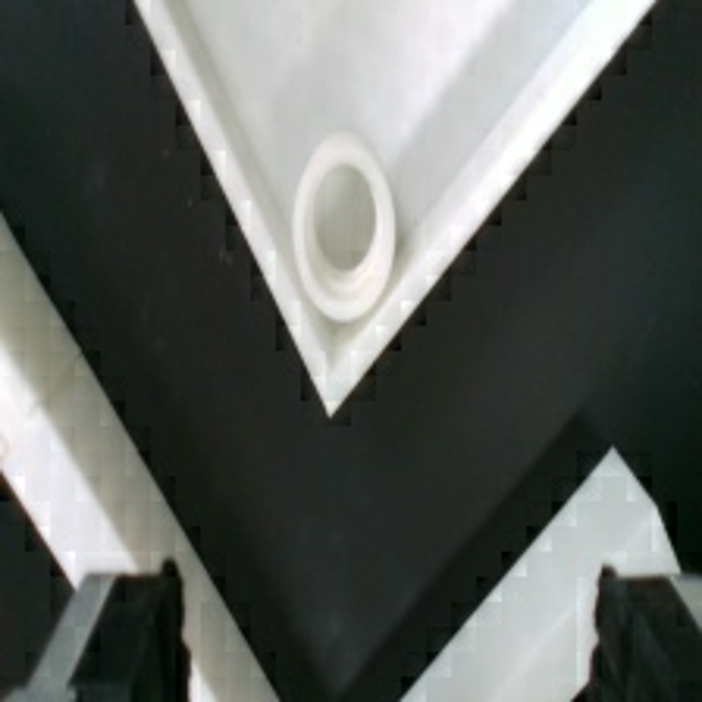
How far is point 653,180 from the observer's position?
0.188 meters

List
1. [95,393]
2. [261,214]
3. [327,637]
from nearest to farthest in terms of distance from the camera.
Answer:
[261,214]
[95,393]
[327,637]

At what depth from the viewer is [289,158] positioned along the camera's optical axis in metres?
0.178

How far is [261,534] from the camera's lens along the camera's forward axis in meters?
0.205

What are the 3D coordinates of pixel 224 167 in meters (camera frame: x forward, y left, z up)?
(0.151, 0.040, 0.031)

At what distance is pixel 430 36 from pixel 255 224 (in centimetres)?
7.3

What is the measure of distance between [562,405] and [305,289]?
0.109 metres

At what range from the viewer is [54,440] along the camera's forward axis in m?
0.163

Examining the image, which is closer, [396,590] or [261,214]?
[261,214]

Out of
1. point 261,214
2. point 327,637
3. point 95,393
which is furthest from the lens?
point 327,637

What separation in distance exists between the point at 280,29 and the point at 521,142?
0.083 m

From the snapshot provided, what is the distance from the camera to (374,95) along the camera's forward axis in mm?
176

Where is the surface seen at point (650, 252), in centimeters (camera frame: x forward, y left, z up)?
(19.2, -11.4, 2.0)

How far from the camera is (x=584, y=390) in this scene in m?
0.200

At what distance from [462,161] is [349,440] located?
0.075 meters

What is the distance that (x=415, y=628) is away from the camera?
0.215 meters

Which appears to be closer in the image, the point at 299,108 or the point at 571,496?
the point at 299,108

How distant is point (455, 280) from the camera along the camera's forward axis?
19.1 cm

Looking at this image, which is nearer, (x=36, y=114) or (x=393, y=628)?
(x=36, y=114)

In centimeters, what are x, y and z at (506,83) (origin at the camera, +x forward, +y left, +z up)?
(17.7, -5.4, 5.3)

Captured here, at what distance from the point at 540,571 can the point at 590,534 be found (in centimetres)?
2.0

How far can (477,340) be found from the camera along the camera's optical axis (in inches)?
7.68

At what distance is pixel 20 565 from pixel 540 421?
0.215 metres
